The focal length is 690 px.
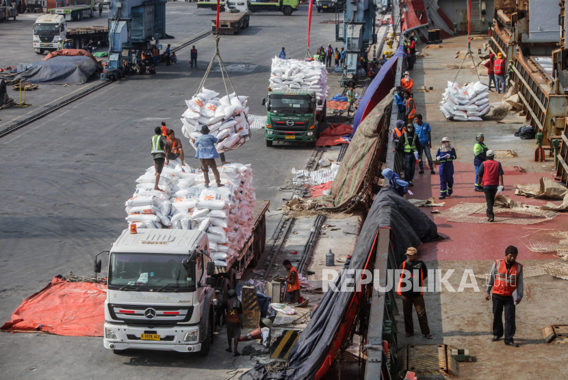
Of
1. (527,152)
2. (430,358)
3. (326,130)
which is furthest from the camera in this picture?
(326,130)

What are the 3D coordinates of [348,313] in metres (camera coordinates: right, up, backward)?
(0.97, -1.85, -10.41)

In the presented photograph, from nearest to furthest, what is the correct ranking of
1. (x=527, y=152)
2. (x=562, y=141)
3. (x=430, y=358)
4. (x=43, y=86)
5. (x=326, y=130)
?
(x=430, y=358)
(x=562, y=141)
(x=527, y=152)
(x=326, y=130)
(x=43, y=86)

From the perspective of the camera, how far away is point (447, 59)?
38.6 meters

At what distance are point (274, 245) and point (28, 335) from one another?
24.4 feet

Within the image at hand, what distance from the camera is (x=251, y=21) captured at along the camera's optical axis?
68.9 m

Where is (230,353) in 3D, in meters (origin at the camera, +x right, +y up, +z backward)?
(-1.01, -3.07, -13.05)

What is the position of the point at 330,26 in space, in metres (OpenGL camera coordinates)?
(4.28, 14.97, -63.41)

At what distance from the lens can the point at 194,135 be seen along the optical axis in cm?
1988

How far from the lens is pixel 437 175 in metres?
19.1

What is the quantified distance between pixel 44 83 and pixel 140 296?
3231 cm

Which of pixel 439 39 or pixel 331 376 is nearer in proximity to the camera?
pixel 331 376

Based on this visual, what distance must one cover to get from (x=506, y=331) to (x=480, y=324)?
0.77 m

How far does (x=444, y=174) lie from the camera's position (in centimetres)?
1664

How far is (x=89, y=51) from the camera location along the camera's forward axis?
167ft

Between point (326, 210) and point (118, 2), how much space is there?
86.9ft

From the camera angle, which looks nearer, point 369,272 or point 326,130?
point 369,272

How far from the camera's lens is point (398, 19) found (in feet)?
194

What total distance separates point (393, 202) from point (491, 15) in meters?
35.8

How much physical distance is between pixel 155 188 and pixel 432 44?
32855 millimetres

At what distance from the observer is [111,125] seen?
32281 mm

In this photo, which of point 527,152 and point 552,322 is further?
point 527,152

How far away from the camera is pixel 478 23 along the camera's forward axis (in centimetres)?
4553
